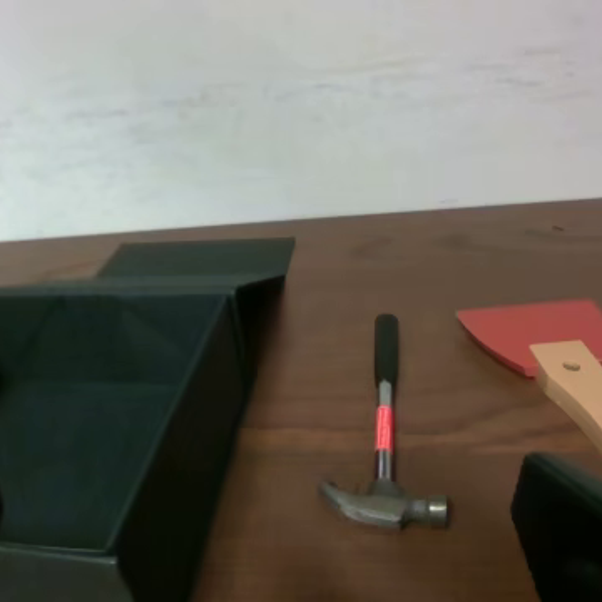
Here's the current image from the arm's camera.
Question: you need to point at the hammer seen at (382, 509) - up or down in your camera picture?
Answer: Down.

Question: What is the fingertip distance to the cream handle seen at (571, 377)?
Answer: 29.7cm.

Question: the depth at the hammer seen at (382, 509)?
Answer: 26.9cm.

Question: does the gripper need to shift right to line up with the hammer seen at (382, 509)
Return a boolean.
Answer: True

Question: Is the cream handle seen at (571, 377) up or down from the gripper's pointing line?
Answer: Down.

